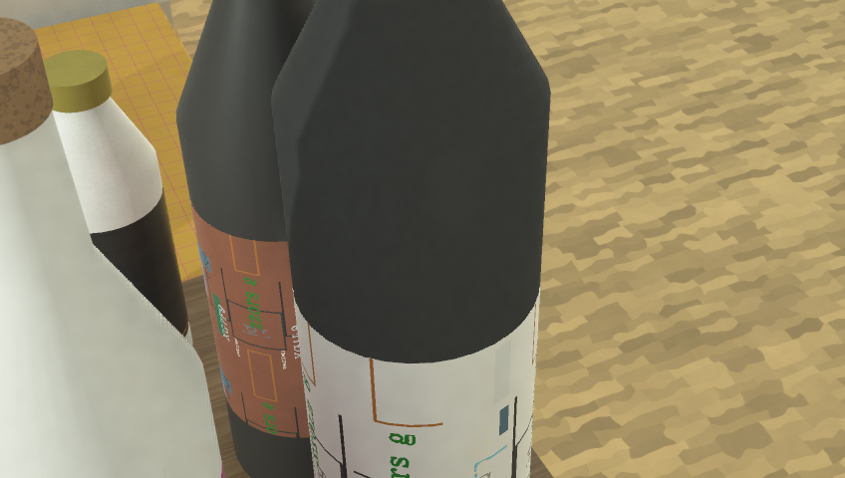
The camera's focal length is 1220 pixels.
Straight-line distance, the point at [718, 354] to the point at [2, 323]? [millimeters] Roughly is fine. Just the number.
1257
For this image, determine the depth of the point at [338, 311]. [millimeters] Roughly is fine. Just the number.
395
Which is nearer in depth, the point at [526, 113] or the point at [219, 401]?
point at [526, 113]
